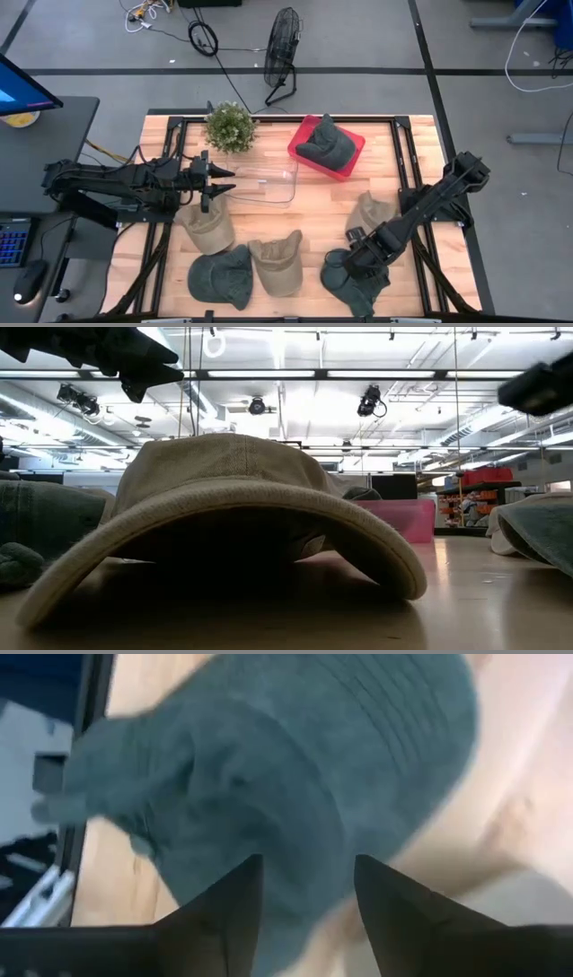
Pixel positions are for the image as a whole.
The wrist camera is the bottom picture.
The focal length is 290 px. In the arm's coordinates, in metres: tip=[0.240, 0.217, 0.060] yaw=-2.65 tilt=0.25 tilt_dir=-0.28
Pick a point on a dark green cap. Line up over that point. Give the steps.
Dark green cap: at (296, 770)
Where the gripper would land: (321, 837)
Gap right in the image ≈ -0.013 m
Gap up in the image ≈ 0.034 m
Image right, in the arm's axes = (cos(yaw), sin(yaw)) = (cos(-2.65), sin(-2.65)) = (-0.882, -0.472)
Image up, in the arm's axes = (-sin(yaw), cos(yaw)) = (0.472, -0.882)
Move = gap right × image right + gap up × image up = -0.013 × (-0.882, -0.472) + 0.034 × (0.472, -0.882) = (0.028, -0.024) m
Goal = tip + move = (0.240, 0.217) + (0.028, -0.024) = (0.268, 0.193) m
Distance to move = √(0.028² + (-0.024)²) = 0.037 m
Lined up before moving (within 0.02 m)? 0.037 ≥ 0.02, so no
